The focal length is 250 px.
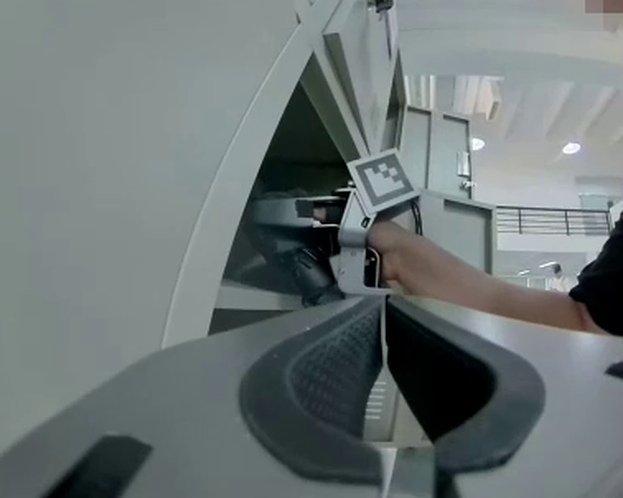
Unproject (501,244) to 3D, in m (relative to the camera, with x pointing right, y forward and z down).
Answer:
(4.212, 4.598, 0.120)

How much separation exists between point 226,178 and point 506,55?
1805mm

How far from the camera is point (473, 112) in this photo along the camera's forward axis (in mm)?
3522

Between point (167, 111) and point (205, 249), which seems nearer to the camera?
point (167, 111)

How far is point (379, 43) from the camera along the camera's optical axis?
12.74 inches

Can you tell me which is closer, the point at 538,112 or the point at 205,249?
the point at 205,249

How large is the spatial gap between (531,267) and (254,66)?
6.374 meters

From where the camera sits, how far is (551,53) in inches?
29.24

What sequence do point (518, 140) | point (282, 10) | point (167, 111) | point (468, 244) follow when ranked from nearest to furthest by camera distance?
point (167, 111), point (282, 10), point (468, 244), point (518, 140)

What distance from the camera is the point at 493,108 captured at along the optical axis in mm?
3140

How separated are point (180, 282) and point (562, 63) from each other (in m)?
2.046

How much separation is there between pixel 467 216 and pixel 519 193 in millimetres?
5933

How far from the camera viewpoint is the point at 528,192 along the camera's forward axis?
13.632 ft

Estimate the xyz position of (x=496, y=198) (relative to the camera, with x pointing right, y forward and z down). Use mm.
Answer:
(4148, 4514, -969)

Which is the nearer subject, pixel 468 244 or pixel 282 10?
pixel 282 10

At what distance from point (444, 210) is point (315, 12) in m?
0.365

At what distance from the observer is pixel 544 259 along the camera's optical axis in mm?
4083

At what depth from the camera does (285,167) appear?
460 mm

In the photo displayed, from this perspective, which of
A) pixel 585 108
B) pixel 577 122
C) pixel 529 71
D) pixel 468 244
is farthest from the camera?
pixel 577 122

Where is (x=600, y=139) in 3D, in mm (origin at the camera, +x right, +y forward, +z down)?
(5256, 2277, -1713)

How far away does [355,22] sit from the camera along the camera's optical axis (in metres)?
0.208

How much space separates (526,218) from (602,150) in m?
2.293

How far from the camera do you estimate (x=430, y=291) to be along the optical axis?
0.248 metres
